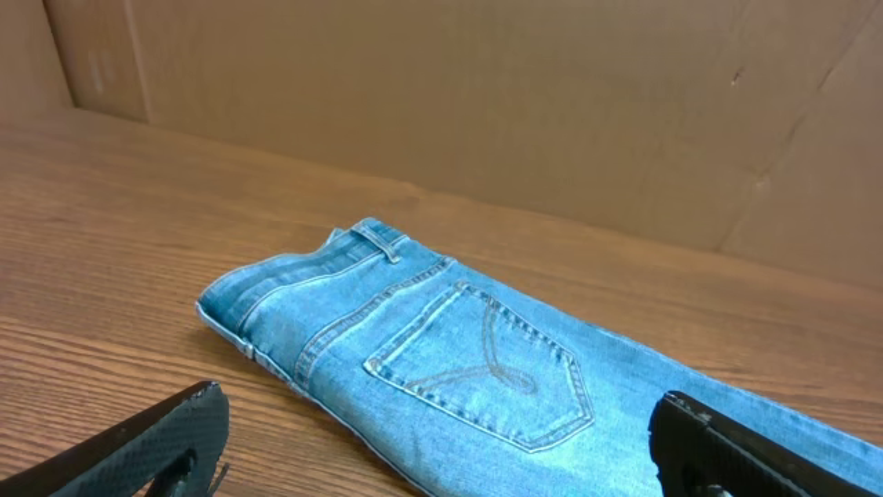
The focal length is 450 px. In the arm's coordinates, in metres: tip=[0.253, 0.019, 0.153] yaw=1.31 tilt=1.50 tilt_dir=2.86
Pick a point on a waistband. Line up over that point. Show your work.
Waistband: at (240, 289)
Spot straight below the gripper: below the picture
Offset right in the picture ≈ -0.112 m
Offset up in the picture ≈ 0.179 m
Picture right, in the arm's axes = (cos(yaw), sin(yaw)) = (cos(1.31), sin(1.31)) = (0.258, 0.966)
Picture up, in the arm's axes = (-sin(yaw), cos(yaw)) = (-0.966, 0.258)
Move = offset right × picture right + offset up × picture up = -0.112 × (0.258, 0.966) + 0.179 × (-0.966, 0.258) = (-0.202, -0.062) m
New position = tip + move = (0.253, 0.019) + (-0.202, -0.062) = (0.051, -0.043) m
Distance to move = √((-0.202)² + (-0.062)²) = 0.211 m
Lined up before the move (within 0.02 m)? 0.211 ≥ 0.02, so no
